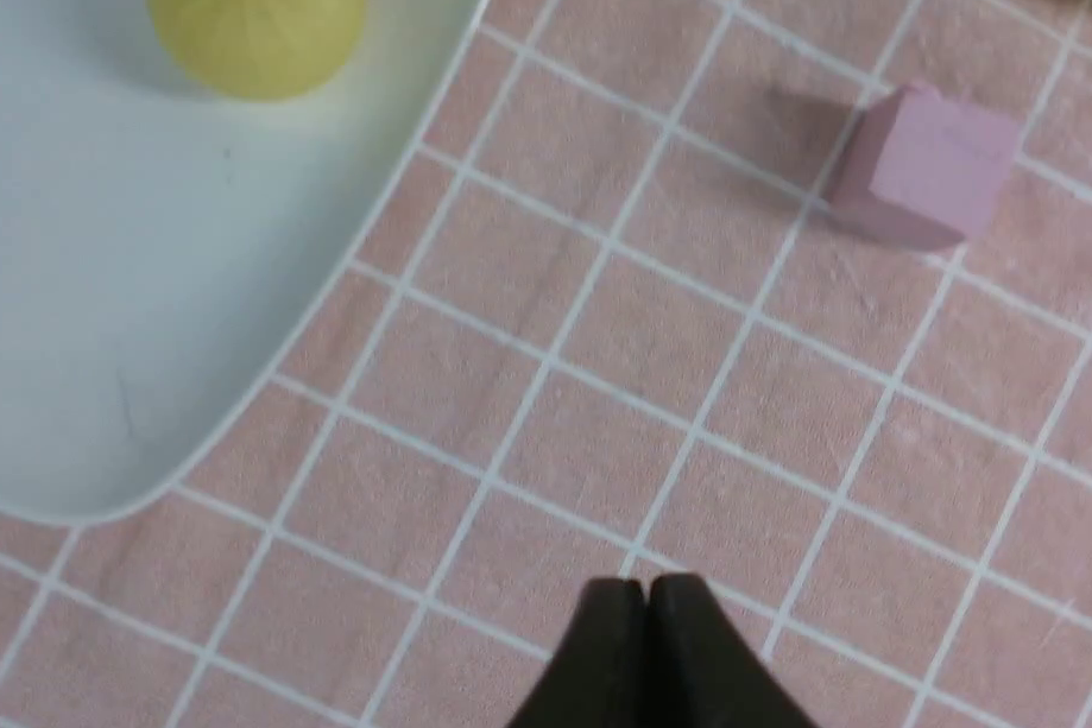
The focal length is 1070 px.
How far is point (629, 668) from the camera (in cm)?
9.3
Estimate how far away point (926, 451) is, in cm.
33.1
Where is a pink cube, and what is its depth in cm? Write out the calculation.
Position in the image: (934, 144)
Edges: (896, 245), (951, 100)
Span in the image = sqrt((951 - 896)^2 + (245 - 100)^2) = 155 px
True span: about 4.5 cm
Depth = focal length * true span / span in the image = 1070 * 4.5 / 155 = 31.1 cm
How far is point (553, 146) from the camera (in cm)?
32.6
